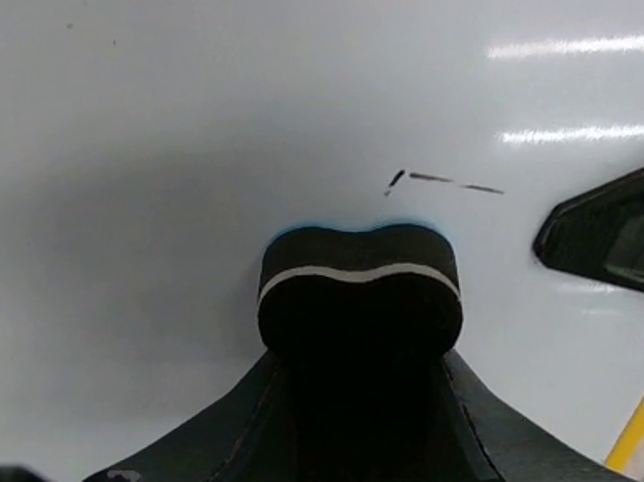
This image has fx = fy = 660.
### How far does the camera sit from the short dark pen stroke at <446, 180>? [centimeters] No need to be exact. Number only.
12

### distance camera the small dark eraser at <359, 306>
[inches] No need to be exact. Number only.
5

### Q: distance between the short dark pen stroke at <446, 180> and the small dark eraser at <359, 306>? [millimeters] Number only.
29

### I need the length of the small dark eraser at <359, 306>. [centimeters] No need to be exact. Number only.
4

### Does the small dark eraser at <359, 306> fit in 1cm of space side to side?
no

